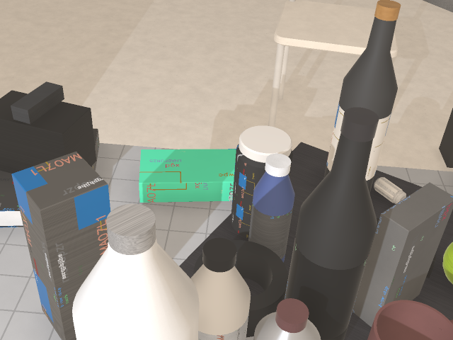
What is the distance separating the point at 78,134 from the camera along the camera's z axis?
0.78 meters

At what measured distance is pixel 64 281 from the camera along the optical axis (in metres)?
0.56

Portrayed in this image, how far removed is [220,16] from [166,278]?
3120 mm

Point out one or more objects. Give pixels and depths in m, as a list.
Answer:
- box (403,250): 0.582 m

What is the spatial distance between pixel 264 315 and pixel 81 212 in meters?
0.24

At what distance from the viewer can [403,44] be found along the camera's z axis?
10.248 ft

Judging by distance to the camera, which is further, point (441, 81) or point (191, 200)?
point (441, 81)

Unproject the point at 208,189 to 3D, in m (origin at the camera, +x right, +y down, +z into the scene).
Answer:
(-0.027, 0.029, 0.825)

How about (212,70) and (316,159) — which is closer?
(316,159)

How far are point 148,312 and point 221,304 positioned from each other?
0.15 meters

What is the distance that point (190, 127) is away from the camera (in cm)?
230.4

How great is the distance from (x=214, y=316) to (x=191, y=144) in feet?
5.67

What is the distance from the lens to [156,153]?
2.851 ft

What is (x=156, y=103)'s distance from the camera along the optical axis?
8.021 ft

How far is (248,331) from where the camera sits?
0.64m

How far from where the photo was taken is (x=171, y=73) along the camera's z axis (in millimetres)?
2688

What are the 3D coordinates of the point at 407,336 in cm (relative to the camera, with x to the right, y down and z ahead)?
(19.7, 18.1, 60.0)
